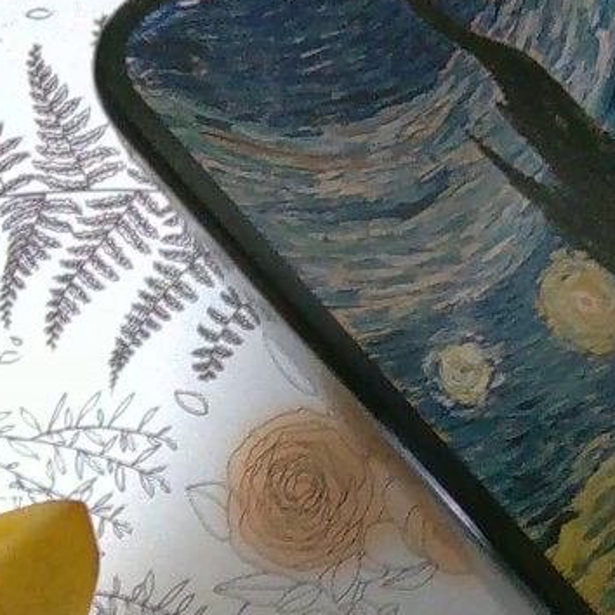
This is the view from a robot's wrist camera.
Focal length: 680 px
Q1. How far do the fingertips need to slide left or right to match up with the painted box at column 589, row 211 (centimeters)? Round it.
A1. Just about 3cm right.

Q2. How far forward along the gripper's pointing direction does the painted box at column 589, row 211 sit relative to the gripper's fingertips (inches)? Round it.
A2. Still 1in.

